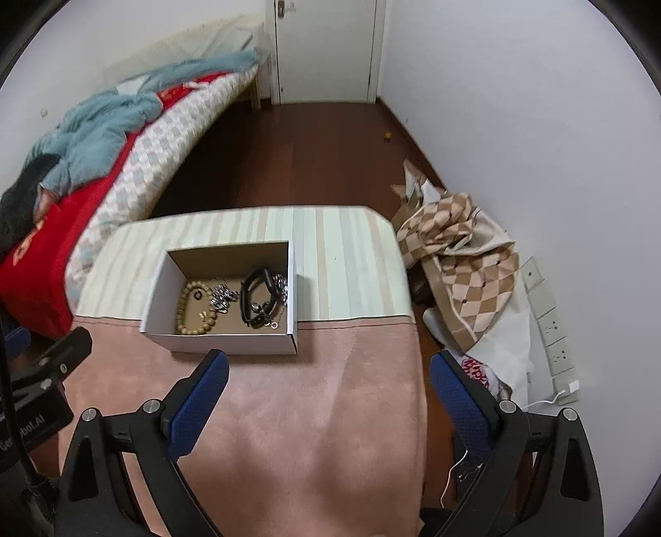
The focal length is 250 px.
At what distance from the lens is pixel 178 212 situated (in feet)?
3.54

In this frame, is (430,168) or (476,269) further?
(430,168)

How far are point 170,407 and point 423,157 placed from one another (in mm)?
1553

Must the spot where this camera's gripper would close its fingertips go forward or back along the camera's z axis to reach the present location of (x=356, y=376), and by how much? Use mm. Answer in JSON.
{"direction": "forward", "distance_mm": 159}

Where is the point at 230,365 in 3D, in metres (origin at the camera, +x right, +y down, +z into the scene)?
(-0.122, 0.106, 0.288)

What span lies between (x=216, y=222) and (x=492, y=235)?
2.408ft

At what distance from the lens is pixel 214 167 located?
128.8cm

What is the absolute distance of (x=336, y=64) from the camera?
1584 mm

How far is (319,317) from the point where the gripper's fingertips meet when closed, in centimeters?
20.0

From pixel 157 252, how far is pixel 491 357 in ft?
2.59

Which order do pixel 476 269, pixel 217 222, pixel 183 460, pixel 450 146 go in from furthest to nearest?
pixel 450 146 > pixel 476 269 > pixel 217 222 > pixel 183 460

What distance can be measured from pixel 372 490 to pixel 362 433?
0.07m

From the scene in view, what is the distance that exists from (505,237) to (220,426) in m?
0.80

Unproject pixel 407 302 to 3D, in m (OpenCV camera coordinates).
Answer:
(0.110, 0.031, 0.344)

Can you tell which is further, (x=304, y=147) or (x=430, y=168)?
(x=304, y=147)

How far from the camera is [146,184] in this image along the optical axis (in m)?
0.51

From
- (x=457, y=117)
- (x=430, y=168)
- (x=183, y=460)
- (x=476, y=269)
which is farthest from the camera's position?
(x=430, y=168)

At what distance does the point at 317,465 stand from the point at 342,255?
289 mm

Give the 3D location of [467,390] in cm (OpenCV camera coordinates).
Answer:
(5.2, 4.1, 7.8)

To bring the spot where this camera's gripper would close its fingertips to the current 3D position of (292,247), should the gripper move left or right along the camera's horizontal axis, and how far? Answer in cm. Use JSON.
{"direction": "left", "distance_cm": 4.4}

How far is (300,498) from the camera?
0.21m

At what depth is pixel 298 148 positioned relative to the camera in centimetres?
139.2

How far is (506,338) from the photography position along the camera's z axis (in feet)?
1.89

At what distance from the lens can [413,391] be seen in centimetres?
27.9

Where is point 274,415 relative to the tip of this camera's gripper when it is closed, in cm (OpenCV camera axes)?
(-6.4, 11.9, 13.1)

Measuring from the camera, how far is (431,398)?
2.197ft

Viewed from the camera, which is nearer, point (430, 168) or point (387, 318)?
point (387, 318)
